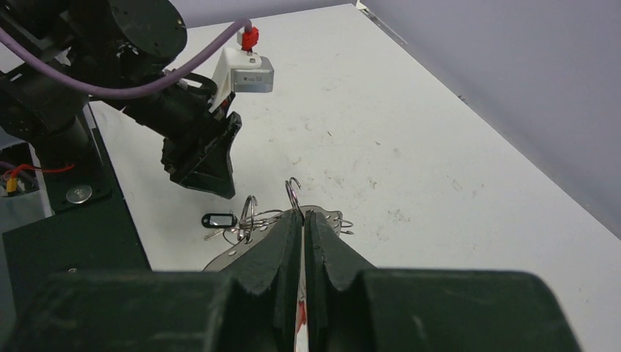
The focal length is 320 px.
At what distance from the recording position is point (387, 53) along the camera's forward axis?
78.3cm

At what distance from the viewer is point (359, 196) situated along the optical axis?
0.513 meters

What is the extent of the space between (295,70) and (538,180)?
535 mm

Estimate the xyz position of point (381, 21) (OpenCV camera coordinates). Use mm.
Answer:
(205, -426, 877)

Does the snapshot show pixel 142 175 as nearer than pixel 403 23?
Yes

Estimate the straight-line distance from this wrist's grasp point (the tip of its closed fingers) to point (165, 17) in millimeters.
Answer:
200

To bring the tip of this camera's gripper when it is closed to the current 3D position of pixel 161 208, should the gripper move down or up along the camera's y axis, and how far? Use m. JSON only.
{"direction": "down", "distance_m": 0.028}

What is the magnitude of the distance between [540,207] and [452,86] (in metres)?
0.335

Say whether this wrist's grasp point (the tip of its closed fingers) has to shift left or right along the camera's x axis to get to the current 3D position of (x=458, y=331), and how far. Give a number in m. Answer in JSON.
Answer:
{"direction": "right", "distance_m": 0.017}

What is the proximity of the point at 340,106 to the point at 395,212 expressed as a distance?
0.244m

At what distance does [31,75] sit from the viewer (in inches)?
13.41

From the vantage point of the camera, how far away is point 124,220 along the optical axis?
0.419m

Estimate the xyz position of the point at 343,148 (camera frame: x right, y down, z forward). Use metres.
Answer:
(0.064, -0.048, 0.568)

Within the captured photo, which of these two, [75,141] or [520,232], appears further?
[520,232]

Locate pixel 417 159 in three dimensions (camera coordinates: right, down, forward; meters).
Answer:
(0.201, -0.030, 0.587)

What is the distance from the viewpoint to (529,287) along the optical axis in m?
0.033

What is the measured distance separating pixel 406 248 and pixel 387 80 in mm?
406

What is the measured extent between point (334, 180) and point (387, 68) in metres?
0.368

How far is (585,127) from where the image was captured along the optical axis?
577mm

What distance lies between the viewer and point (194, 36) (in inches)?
26.65

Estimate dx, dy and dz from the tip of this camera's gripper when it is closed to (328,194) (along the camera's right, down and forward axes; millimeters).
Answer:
(35, 12, 355)

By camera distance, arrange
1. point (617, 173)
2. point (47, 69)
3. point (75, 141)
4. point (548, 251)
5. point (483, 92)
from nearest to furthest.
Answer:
point (47, 69) < point (75, 141) < point (548, 251) < point (617, 173) < point (483, 92)

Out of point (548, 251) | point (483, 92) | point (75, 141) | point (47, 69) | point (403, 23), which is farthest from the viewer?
point (403, 23)

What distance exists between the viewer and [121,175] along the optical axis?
458mm

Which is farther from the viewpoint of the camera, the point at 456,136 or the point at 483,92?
the point at 483,92

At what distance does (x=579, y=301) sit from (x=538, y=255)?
79mm

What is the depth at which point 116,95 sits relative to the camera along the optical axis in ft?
0.854
